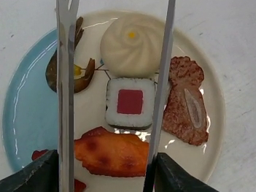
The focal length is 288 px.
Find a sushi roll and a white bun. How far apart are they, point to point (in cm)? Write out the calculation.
Sushi roll: at (130, 123), depth ~ 24.0 cm
White bun: at (132, 43), depth ~ 23.6 cm
Gap in the image plane ~ 6.6 cm
Depth gap = 24.0 - 23.6 = 0.4 cm
Total distance = sqrt(gap in the image plane**2 + depth gap**2) = sqrt(6.6**2 + 0.4**2) = 6.6 cm
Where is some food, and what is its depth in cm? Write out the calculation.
Location: (130, 102)
Opposite edges: (128, 128), (131, 79)
Size in pixels = sqrt((131 - 128)**2 + (128 - 79)**2) = 49 px
Real size ~ 4.2 cm
Distance = focal length * real size / size in pixels = 288 * 4.2 / 49 = 24.7 cm
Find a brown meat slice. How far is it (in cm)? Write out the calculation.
Location: (187, 101)
Opposite edges: (179, 58), (186, 142)
Size in pixels = sqrt((186 - 179)**2 + (142 - 58)**2) = 84 px
Real size ~ 7.6 cm
Distance = focal length * real size / size in pixels = 288 * 7.6 / 84 = 26.1 cm
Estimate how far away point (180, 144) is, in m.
0.257
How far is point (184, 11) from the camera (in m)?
0.279
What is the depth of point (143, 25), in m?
0.241
